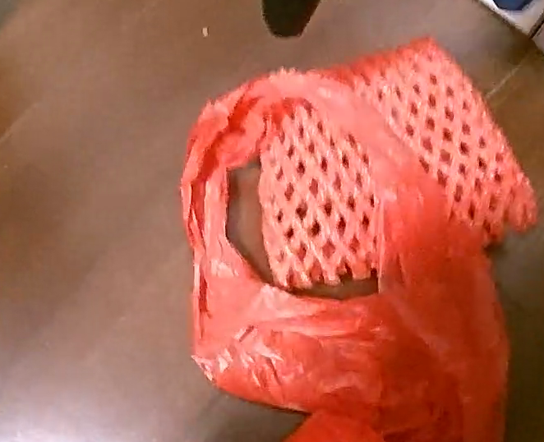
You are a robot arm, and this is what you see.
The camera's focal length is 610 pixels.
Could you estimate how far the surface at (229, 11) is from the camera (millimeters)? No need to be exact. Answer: 264 millimetres
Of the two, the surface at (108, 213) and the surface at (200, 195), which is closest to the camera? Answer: the surface at (200, 195)
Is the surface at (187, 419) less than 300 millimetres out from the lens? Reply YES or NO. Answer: YES
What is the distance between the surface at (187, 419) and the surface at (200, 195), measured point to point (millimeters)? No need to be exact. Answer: 76 millimetres
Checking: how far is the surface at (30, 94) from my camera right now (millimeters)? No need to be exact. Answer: 245 millimetres
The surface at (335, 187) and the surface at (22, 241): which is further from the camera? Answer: the surface at (22, 241)
